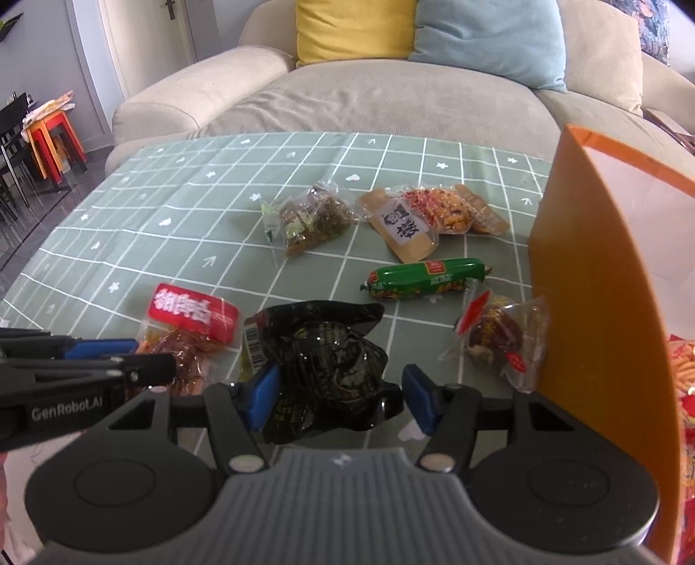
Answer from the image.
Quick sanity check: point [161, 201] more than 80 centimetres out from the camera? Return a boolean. False
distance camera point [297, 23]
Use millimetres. 774 millimetres
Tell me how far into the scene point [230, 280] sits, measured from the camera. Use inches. 10.0 inches
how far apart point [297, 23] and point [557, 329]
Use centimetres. 111.4 centimetres
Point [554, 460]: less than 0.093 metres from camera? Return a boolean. True
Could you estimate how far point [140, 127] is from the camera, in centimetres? 58.4 centimetres
